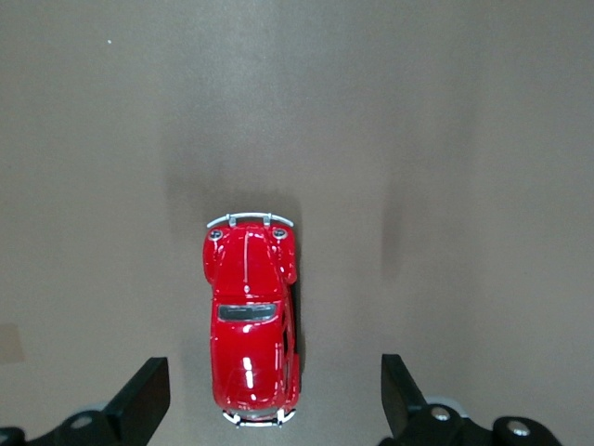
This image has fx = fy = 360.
Q: Give me the range from the camera to the car at pixel (248, 321).
A: roughly 163 mm
Q: Give me the range from the camera to the spot at pixel (83, 142).
A: roughly 184 mm
Q: Give me the range from the camera to the spot at pixel (203, 131).
A: roughly 182 mm
